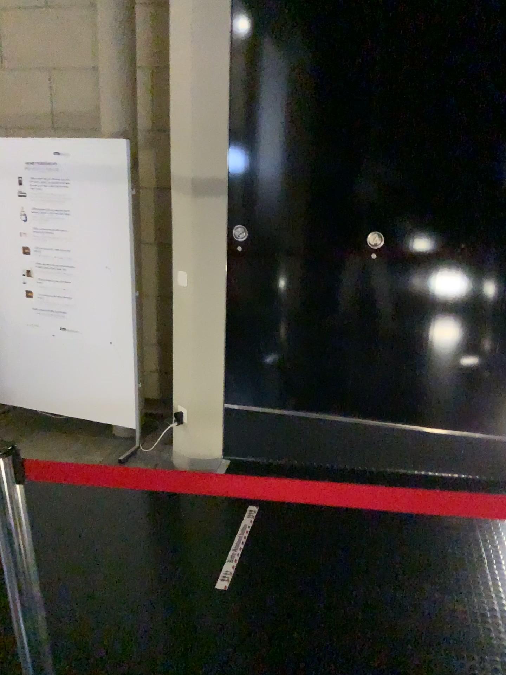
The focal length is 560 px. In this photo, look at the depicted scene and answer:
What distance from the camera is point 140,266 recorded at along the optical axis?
362 cm

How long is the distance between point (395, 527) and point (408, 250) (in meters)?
1.31

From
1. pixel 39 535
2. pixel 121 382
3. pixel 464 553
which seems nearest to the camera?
pixel 464 553

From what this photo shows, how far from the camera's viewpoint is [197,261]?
3.03m

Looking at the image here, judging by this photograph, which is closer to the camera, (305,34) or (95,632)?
(95,632)

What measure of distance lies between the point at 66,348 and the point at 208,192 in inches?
60.9

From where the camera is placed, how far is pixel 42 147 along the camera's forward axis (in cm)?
343

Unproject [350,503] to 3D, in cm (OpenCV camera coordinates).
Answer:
(19, 34, 109)

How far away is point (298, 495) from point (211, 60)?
7.72 ft

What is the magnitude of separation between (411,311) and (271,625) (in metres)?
1.57

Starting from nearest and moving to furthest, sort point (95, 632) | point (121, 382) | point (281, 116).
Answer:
point (95, 632) < point (281, 116) < point (121, 382)

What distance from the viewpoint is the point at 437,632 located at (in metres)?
1.97

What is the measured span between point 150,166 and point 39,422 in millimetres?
2003

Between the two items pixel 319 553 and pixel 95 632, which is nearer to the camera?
pixel 95 632

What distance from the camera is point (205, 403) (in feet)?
10.6

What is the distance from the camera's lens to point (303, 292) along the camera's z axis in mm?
2912

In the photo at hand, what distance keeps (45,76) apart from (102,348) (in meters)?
2.06

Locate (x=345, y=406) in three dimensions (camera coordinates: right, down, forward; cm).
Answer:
(50, 41, 298)

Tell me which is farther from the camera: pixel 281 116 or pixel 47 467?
pixel 281 116

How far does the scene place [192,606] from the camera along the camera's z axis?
6.99 feet

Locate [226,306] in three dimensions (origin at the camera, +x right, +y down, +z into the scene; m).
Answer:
(-0.14, -0.13, 3.04)

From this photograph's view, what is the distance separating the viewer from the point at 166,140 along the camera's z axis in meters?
3.17

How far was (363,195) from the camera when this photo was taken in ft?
8.95
